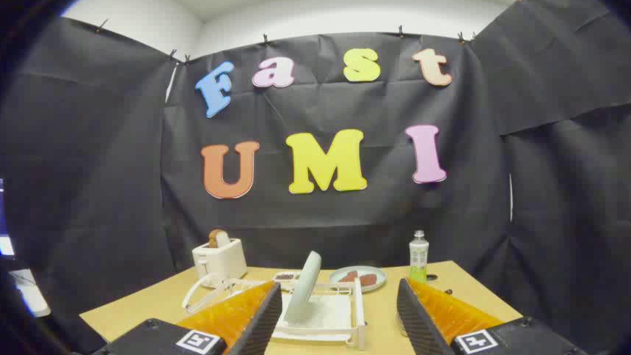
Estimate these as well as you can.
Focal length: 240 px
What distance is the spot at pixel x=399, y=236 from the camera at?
0.947 m

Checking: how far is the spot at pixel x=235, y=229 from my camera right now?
1.061 m

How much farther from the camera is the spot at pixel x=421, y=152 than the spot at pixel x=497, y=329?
0.919 m

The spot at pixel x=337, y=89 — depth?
1.084 m

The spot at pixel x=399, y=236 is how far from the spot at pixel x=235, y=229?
0.753 m

